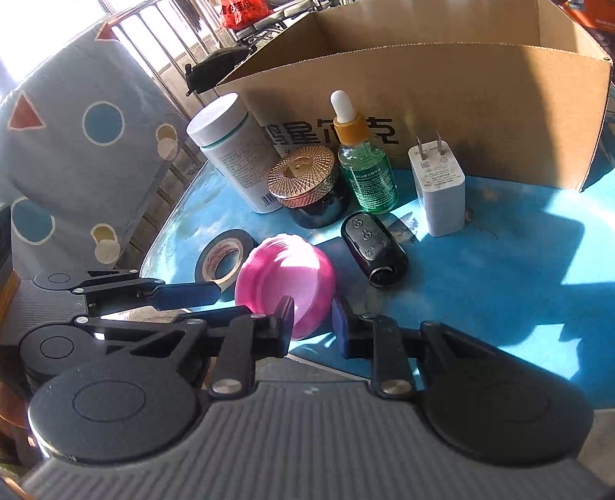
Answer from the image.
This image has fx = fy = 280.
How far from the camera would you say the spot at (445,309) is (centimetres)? ~15.8 cm
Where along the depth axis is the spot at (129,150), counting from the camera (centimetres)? ~113.0 cm
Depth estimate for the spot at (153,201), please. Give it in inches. ~51.4 in
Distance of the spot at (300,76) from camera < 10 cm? No
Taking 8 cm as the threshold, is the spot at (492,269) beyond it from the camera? Yes
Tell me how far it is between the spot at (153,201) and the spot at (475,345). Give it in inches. ~59.7 in
